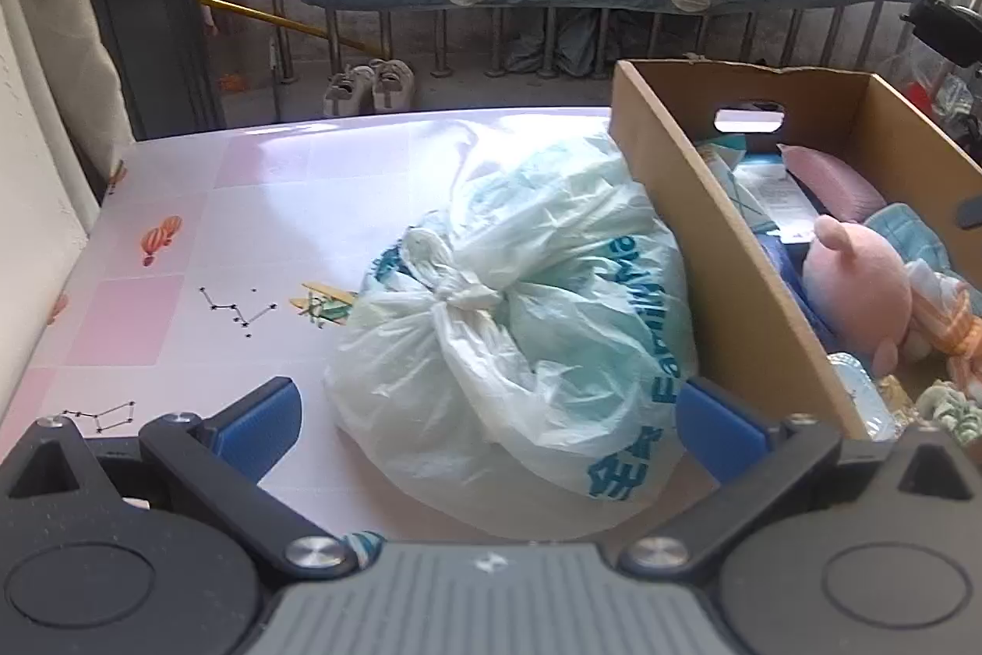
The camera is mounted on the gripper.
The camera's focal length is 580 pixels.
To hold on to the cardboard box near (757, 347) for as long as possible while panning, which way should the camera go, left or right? Right.
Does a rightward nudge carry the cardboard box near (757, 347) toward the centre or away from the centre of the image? Away from the centre.
